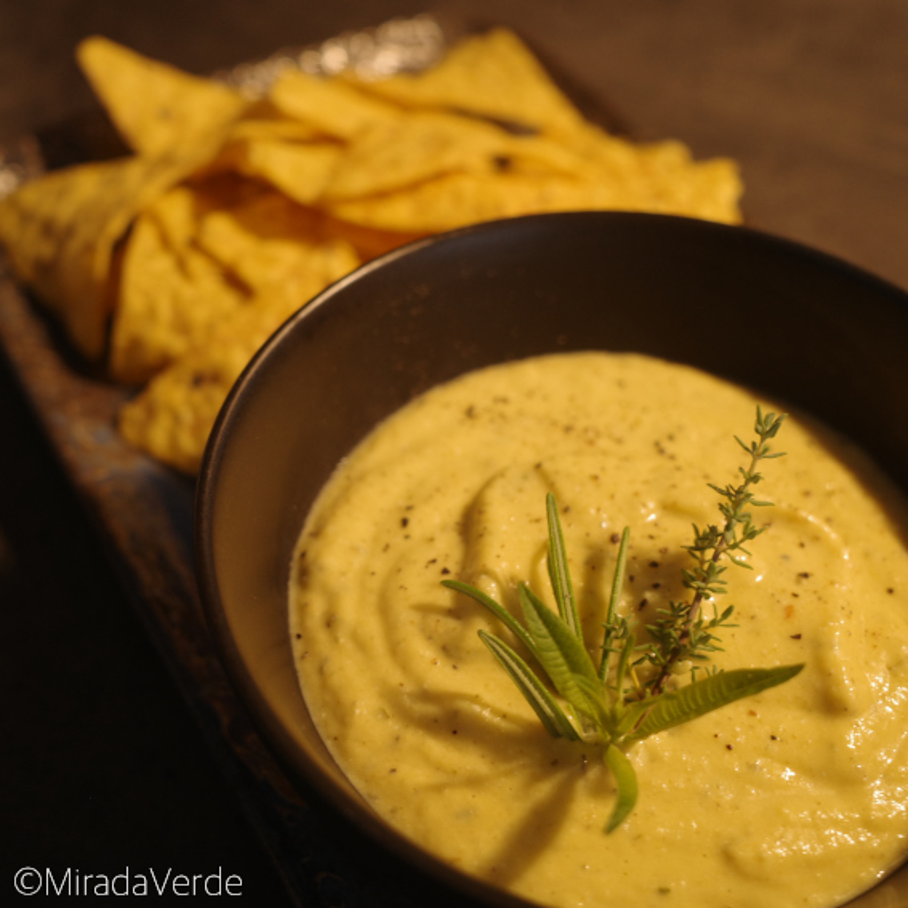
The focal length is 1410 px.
How far does the camera sit from the herb sprig garnish located at column 622, row 657?
Answer: About 0.19 metres
The surface at column 559, row 186 — depth?
Answer: About 0.28 metres
camera to the tortilla chip located at column 486, row 85 distance pls
Answer: About 0.32 metres
What is the direct line distance between the yellow tortilla chip located at column 545, row 196 and the tortilla chip located at column 486, row 85?
Answer: About 0.05 metres
